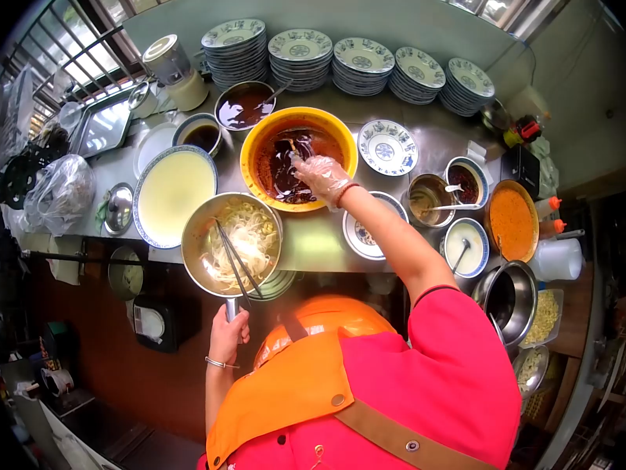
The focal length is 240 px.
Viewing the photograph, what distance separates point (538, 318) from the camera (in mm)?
568

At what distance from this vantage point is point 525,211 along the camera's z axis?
0.629 metres

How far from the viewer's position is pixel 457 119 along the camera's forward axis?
78.3cm

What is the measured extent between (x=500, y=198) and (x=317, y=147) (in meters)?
0.644

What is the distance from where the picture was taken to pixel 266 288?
110.5 centimetres

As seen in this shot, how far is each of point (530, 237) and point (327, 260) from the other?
85.9 centimetres

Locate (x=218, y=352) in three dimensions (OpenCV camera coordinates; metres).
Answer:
(-0.171, 0.209, 0.371)

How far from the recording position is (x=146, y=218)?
0.570 m

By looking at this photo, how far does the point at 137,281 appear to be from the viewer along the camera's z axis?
49.43 inches

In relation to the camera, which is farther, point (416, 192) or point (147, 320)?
point (147, 320)

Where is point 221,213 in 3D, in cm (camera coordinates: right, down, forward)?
(-21.4, -5.0, 53.1)

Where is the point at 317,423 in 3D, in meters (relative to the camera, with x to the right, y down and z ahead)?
(0.002, 0.177, 0.175)

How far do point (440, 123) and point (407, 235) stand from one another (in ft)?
2.223

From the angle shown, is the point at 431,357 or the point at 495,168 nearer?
the point at 431,357

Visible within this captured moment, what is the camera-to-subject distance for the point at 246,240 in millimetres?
498

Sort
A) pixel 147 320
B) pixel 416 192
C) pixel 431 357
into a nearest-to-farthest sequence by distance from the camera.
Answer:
1. pixel 431 357
2. pixel 416 192
3. pixel 147 320

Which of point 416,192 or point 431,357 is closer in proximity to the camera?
point 431,357

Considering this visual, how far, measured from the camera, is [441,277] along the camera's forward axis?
33.7 centimetres

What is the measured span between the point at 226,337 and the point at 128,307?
4.540ft

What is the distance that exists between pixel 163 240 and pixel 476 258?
92.2cm

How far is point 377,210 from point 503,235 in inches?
20.88

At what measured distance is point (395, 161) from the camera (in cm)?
70.9

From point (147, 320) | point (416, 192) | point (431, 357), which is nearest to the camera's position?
point (431, 357)
